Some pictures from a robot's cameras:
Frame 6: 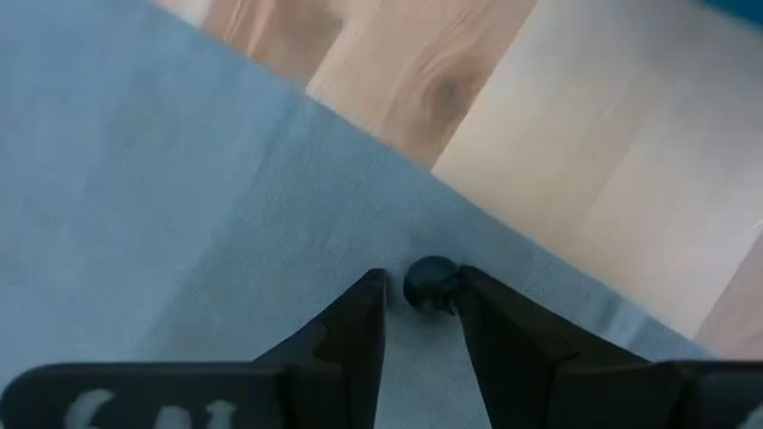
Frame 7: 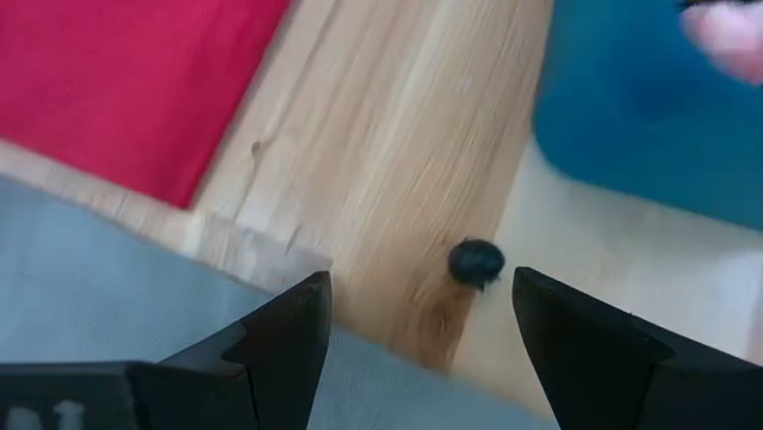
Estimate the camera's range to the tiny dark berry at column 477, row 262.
11.5 cm
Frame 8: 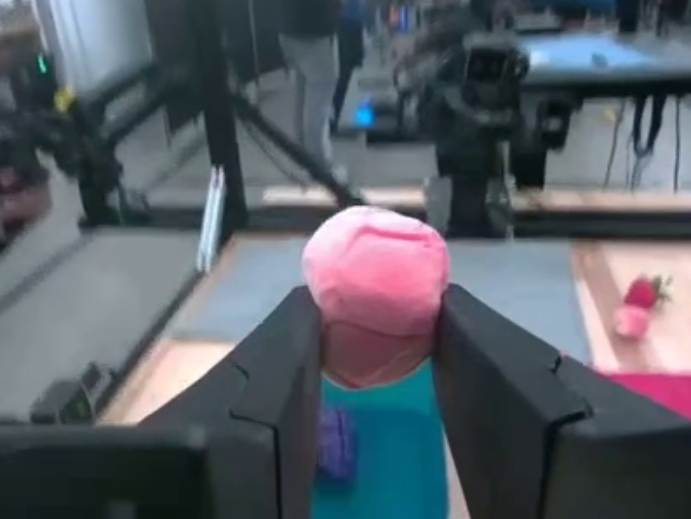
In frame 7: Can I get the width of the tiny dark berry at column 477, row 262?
1.6 cm
